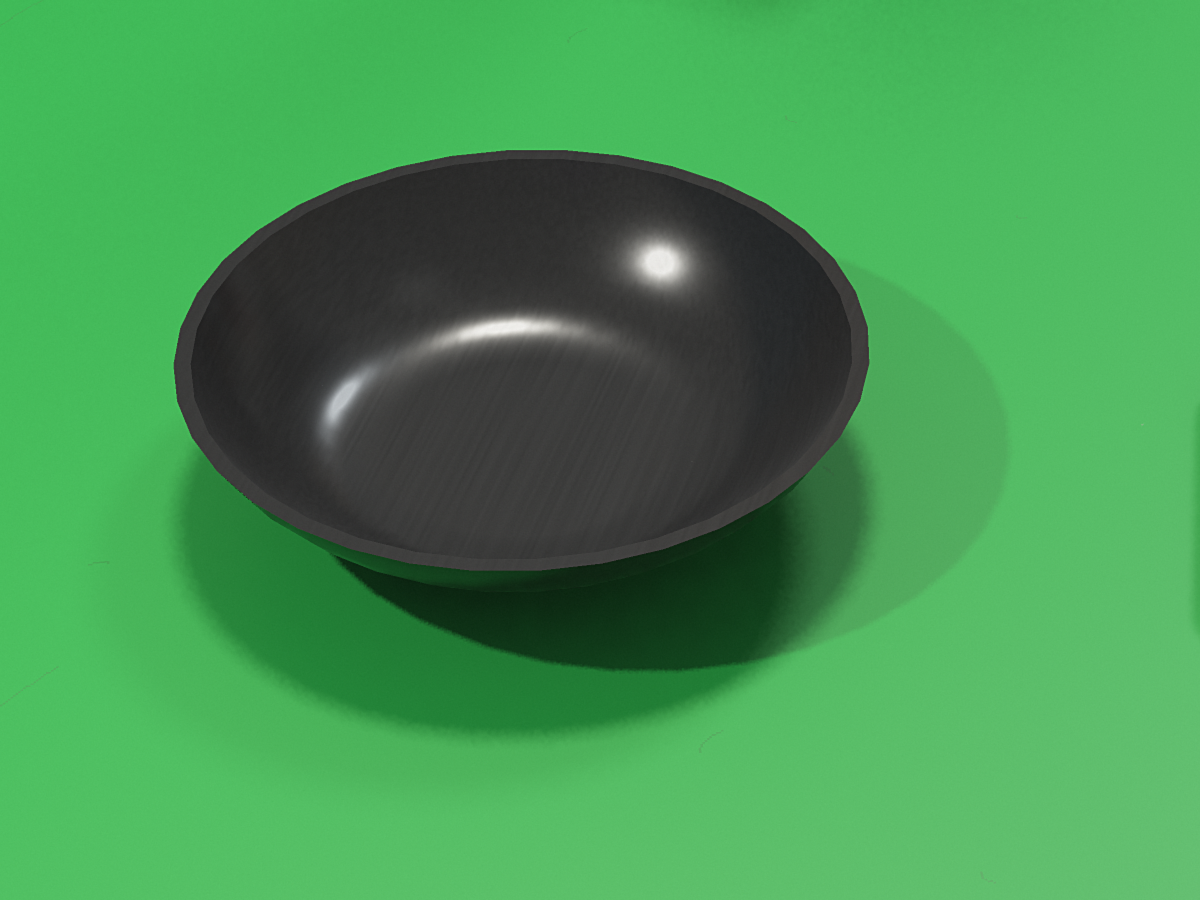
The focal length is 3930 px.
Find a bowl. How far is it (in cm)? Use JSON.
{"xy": [521, 367], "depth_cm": 71.3}
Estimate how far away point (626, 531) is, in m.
0.68
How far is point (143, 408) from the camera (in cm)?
71.3
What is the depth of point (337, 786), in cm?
63.4
